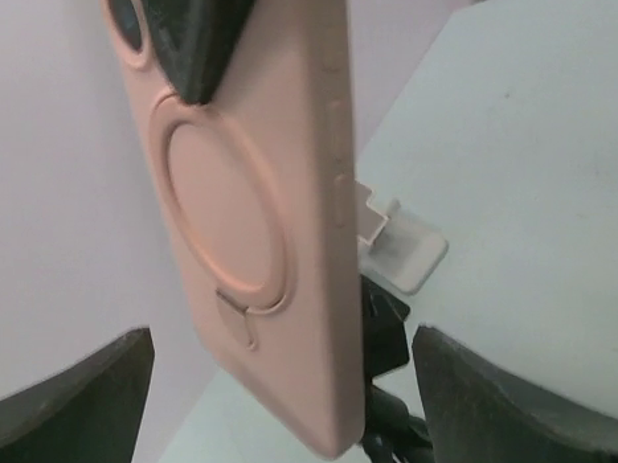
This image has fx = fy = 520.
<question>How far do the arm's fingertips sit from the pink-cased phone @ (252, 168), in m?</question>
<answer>0.055m</answer>
